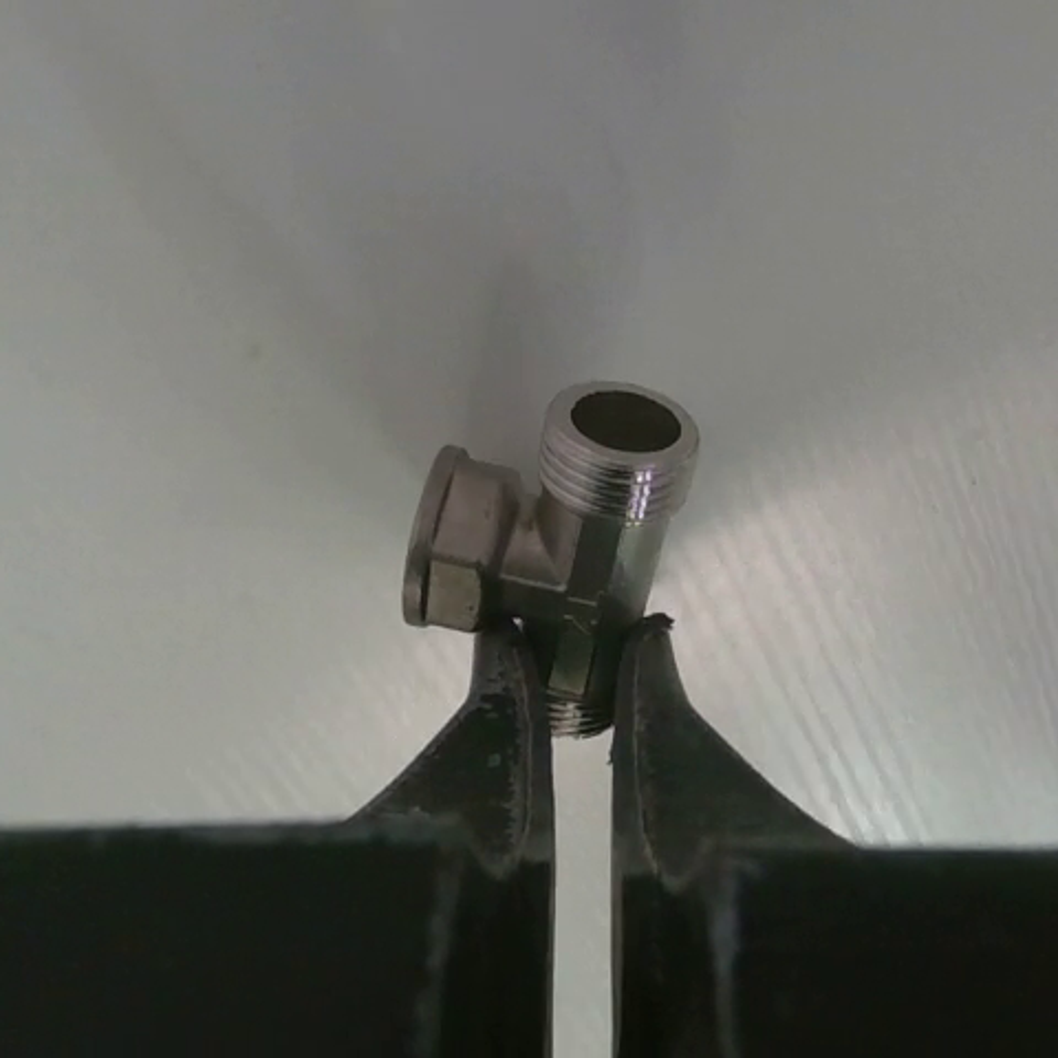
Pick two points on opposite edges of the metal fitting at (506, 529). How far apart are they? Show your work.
Real size: about 3.4 cm
Opposite edges: (421, 501), (651, 579)
Size in pixels = sqrt((651 - 421)^2 + (579 - 501)^2) = 243 px
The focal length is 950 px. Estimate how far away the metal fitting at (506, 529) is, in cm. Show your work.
Distance = focal length * real size / size in pixels = 950 * 3.4 / 243 = 13.3 cm
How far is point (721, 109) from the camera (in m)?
0.127
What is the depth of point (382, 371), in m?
0.146
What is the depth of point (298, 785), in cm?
18.5
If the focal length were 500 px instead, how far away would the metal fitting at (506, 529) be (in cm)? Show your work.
Distance = focal length * real size / size in pixels = 500 * 3.4 / 243 = 7.0 cm
